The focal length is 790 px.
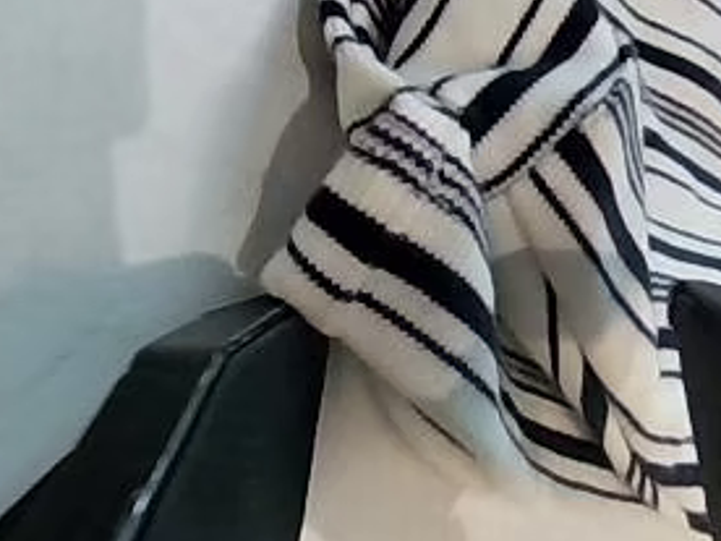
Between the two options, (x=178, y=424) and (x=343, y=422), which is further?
(x=343, y=422)

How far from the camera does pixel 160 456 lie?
65 mm

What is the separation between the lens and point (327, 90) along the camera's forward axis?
10.4 centimetres

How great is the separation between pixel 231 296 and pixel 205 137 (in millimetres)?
18

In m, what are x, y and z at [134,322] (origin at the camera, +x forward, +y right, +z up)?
(0.090, -0.023, -0.005)

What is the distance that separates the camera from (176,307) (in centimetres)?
9.2

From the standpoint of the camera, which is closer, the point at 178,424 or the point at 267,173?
the point at 178,424

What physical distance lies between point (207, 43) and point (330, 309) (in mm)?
34

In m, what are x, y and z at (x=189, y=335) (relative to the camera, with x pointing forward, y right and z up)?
(0.081, -0.016, -0.006)

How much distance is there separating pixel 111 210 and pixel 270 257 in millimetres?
18

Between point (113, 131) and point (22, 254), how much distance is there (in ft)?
0.05

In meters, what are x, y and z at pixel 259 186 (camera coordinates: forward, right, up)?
(0.098, -0.012, 0.010)

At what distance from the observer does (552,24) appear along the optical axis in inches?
3.90

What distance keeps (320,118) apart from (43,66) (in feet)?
0.10

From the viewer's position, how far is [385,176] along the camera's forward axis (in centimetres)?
8.7

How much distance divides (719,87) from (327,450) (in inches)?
4.11

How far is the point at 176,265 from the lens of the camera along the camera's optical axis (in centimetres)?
9.2

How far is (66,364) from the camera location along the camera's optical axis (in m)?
0.09

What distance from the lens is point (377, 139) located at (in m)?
0.09

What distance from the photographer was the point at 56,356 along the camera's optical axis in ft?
0.28
